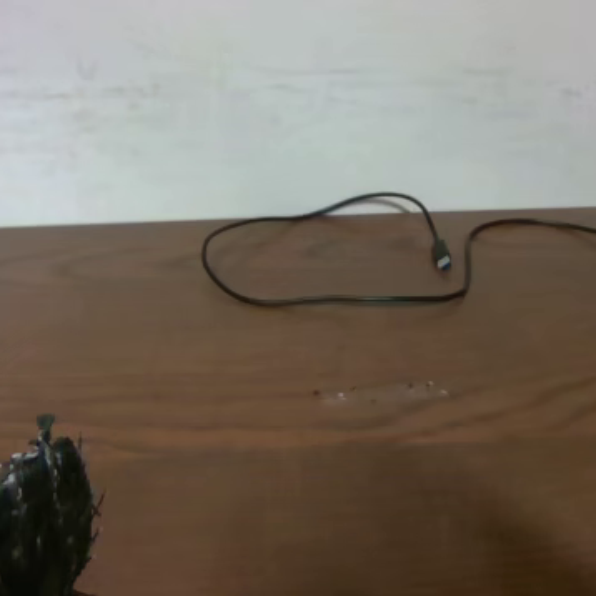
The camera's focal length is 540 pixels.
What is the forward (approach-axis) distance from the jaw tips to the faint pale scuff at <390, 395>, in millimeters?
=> That'd be 226 mm.
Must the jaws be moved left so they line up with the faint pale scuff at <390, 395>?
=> No
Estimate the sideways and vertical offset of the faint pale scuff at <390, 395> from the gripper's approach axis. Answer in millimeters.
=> Move 24 mm to the right and 135 mm down.
